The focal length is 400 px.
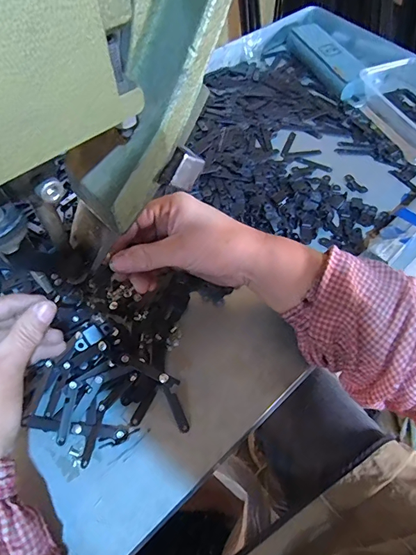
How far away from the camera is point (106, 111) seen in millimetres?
185

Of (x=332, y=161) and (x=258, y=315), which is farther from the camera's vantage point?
(x=332, y=161)

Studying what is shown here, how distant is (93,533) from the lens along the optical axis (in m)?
0.292

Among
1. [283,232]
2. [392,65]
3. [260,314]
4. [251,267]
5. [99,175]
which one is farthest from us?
[392,65]

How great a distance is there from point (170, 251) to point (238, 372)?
5.23 inches

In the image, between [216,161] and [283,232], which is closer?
[283,232]

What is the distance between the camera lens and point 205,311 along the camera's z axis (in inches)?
16.16

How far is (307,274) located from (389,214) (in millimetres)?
203

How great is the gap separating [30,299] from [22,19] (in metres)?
0.190

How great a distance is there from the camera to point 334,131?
0.564 metres

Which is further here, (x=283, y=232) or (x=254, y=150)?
(x=254, y=150)

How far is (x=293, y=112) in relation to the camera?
0.581 meters

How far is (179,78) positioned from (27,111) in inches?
3.02

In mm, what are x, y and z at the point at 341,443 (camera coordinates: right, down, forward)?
(182, 225, 518)

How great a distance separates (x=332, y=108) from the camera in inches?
23.32

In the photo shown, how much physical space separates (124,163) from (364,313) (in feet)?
0.723

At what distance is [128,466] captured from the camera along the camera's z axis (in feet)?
1.044

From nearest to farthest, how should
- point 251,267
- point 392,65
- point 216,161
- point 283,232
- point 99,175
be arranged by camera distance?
1. point 99,175
2. point 251,267
3. point 283,232
4. point 216,161
5. point 392,65

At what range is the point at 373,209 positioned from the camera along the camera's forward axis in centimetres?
47.6

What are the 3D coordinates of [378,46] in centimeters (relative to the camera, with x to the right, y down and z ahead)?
(26.6, -35.3, 64.1)

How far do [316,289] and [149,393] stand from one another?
0.170m

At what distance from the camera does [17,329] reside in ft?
0.915

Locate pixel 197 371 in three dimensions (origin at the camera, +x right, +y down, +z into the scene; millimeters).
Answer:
(-9, 89, 370)
